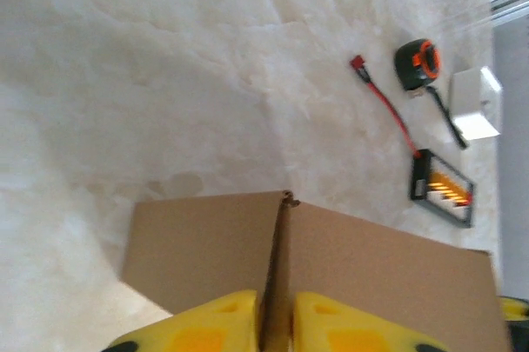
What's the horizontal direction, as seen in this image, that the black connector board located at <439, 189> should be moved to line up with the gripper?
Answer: left
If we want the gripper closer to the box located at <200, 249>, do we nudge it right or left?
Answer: left
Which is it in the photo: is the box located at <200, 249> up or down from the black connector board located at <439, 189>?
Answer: down
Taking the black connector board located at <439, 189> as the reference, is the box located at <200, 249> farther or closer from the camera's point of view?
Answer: closer
